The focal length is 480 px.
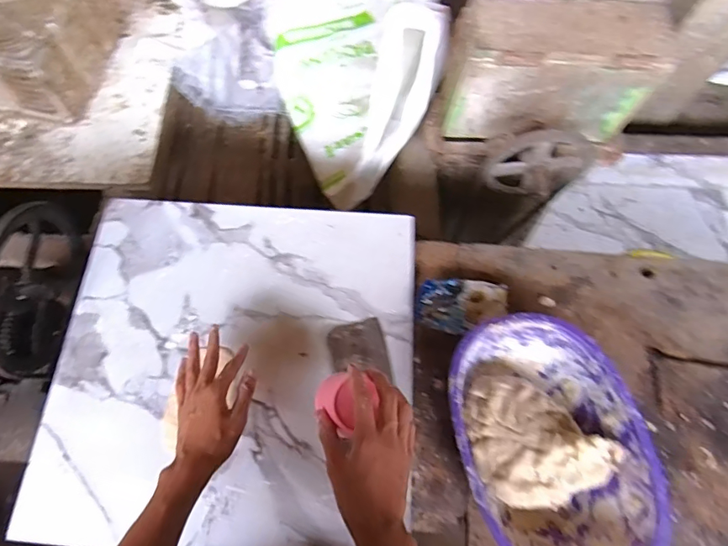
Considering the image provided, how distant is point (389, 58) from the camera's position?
102.4cm

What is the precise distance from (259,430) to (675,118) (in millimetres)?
2006

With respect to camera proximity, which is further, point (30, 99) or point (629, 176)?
point (629, 176)

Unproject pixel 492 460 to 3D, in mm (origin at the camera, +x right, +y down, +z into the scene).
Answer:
(152, 228, 607)

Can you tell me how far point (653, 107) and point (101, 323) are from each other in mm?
2042

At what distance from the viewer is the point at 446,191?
113.2 centimetres

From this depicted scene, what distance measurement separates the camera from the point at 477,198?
3.916 feet

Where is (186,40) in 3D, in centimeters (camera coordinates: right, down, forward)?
(-43.0, -55.8, 111.6)

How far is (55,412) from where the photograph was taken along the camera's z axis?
24.45 inches

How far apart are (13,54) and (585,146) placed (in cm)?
118.2

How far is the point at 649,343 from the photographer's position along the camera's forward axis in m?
0.745

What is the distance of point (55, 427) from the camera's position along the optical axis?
0.614 m

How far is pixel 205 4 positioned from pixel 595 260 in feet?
3.591

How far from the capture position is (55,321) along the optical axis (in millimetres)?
720

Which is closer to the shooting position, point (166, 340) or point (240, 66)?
point (166, 340)

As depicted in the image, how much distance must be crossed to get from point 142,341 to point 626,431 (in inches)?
25.50

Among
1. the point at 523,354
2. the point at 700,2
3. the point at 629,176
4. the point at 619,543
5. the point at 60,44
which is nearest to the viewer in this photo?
the point at 619,543

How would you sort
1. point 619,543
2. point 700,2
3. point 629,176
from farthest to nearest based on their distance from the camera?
point 629,176
point 700,2
point 619,543

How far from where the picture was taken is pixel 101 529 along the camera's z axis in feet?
1.873

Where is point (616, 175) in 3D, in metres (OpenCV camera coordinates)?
(0.916, -0.360, 1.884)

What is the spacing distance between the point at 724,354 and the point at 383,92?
0.752 m

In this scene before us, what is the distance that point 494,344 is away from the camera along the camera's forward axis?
26.99 inches

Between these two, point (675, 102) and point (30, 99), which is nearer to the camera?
point (30, 99)
